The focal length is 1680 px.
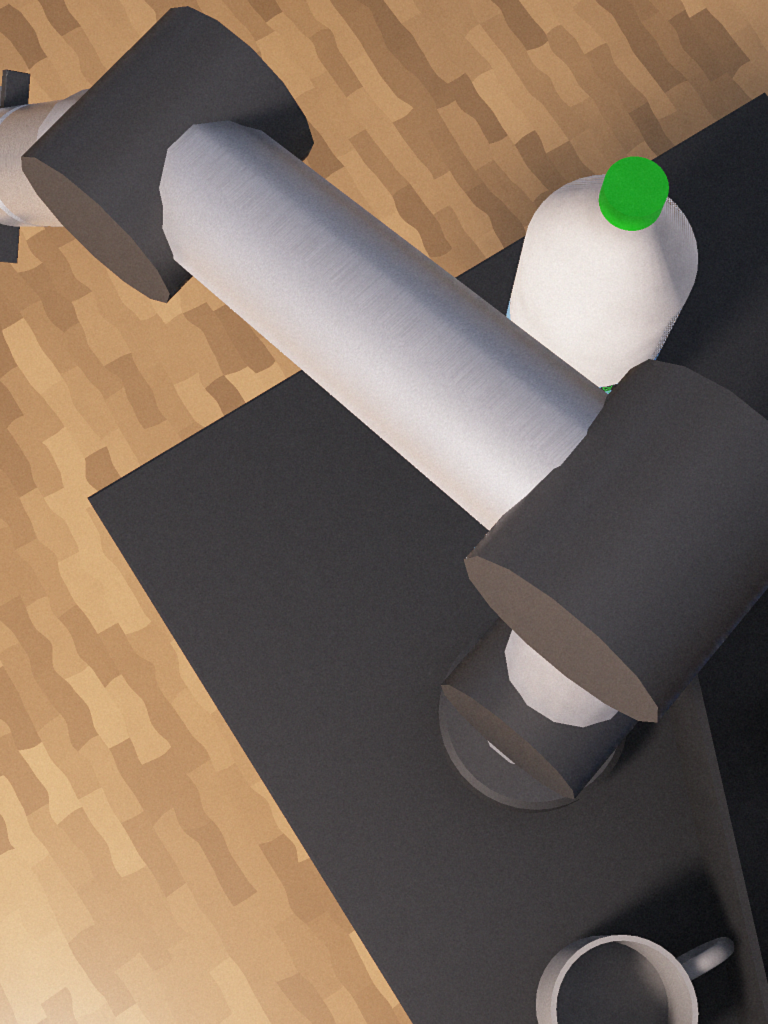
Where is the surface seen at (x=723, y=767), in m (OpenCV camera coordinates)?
(0.204, 0.154, 1.008)

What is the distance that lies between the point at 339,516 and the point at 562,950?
0.293 meters

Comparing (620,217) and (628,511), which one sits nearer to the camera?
(628,511)

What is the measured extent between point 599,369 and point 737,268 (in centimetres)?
25.8

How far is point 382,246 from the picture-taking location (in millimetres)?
636

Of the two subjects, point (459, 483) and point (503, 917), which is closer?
point (459, 483)

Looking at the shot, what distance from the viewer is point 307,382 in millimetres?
1068

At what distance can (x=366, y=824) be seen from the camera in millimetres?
1000

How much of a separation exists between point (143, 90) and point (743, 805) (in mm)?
566

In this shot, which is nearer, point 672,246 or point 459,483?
point 459,483

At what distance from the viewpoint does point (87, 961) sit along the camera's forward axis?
62.23 inches

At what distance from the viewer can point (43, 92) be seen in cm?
180.4

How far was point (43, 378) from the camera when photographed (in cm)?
172.4

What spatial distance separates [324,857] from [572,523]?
50.2cm

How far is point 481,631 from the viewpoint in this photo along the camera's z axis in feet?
3.379

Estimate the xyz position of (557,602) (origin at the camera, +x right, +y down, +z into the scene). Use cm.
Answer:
(5.5, 2.9, 53.3)

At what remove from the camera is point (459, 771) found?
3.206ft
